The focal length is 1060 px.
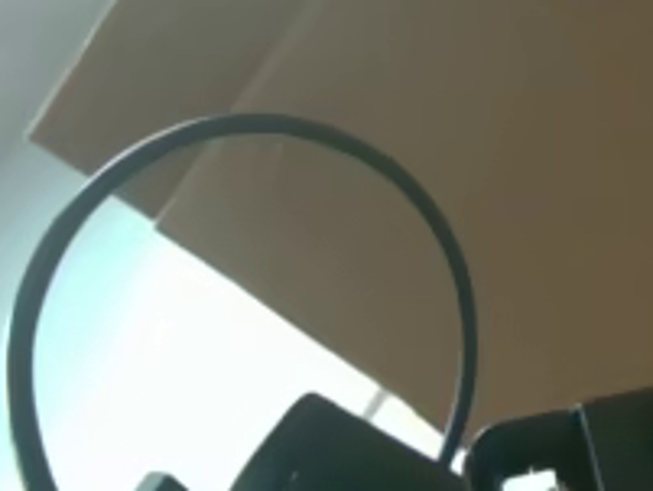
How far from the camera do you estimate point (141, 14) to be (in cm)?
105.9

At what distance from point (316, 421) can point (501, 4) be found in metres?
0.784

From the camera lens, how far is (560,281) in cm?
98.4

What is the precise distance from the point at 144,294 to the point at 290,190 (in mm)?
1145

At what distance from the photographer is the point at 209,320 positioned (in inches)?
82.43

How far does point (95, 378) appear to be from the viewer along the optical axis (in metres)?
2.175

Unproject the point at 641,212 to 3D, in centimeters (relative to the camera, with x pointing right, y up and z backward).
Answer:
(29.6, 3.1, -96.1)

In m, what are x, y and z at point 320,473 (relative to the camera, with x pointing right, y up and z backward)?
(0.000, -0.053, -0.252)

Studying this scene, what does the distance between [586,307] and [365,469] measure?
76.4cm

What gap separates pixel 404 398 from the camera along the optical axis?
1033mm

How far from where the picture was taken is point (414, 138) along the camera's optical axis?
1008 mm

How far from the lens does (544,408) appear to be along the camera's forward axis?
0.999 m

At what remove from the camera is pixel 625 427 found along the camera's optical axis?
0.179 m

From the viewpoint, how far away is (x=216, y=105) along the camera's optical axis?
3.442ft

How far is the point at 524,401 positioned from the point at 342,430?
0.771m

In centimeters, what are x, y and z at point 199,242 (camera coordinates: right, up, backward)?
(-11.3, 0.3, -106.6)
